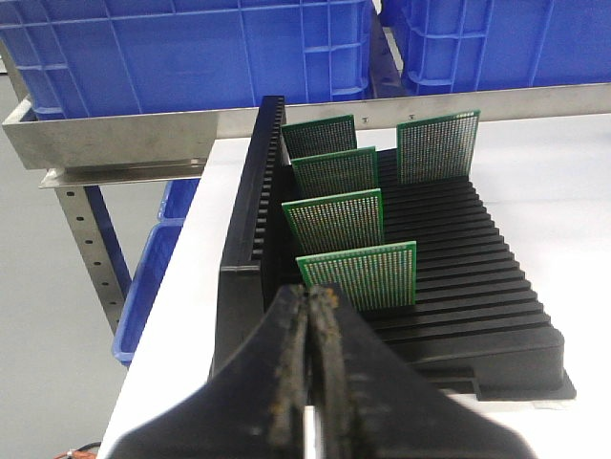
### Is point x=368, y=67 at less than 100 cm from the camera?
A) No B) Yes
B)

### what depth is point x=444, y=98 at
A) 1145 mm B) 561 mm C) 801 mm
B)

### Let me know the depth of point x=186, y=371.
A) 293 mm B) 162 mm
A)

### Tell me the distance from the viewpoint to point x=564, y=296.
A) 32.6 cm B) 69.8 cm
A)

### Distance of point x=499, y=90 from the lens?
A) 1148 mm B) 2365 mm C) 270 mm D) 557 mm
D)

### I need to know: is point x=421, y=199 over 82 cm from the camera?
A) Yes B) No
B)

